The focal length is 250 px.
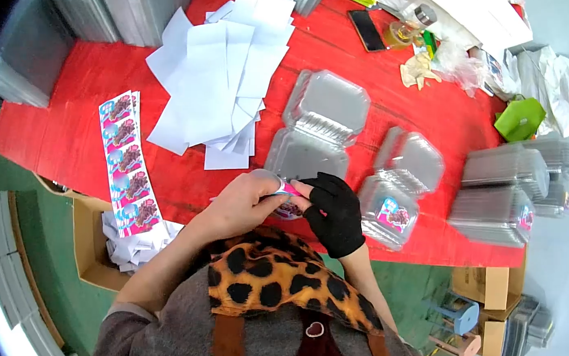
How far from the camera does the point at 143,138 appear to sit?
51.5 centimetres

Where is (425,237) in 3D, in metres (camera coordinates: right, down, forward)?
(0.434, 0.186, 0.671)

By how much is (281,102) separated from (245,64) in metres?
0.135

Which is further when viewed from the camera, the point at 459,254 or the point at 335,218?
the point at 459,254

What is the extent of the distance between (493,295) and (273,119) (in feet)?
7.588

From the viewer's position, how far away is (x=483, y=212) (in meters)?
0.556

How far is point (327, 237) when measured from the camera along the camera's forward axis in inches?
13.95

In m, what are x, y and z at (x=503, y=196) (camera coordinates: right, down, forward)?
(0.625, 0.047, 0.513)

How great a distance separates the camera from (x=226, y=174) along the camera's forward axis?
0.552 meters

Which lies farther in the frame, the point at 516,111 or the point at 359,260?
the point at 516,111

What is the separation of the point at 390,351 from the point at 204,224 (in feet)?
0.888

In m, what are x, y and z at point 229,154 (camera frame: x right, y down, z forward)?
(-0.120, -0.051, 0.531)

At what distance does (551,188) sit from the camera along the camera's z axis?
20.22 inches

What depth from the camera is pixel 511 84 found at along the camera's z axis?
0.767 meters

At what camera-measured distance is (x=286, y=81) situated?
0.599m

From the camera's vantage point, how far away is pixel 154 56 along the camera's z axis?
50.1cm

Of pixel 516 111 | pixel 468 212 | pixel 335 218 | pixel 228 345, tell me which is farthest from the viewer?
pixel 516 111

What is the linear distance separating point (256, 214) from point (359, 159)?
39.1 centimetres

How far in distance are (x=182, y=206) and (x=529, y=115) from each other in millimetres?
1385

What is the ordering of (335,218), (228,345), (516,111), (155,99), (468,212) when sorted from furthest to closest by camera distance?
1. (516,111)
2. (468,212)
3. (155,99)
4. (335,218)
5. (228,345)

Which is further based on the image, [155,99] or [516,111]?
[516,111]

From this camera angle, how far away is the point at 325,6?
2.116 ft

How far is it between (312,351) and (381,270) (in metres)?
1.963
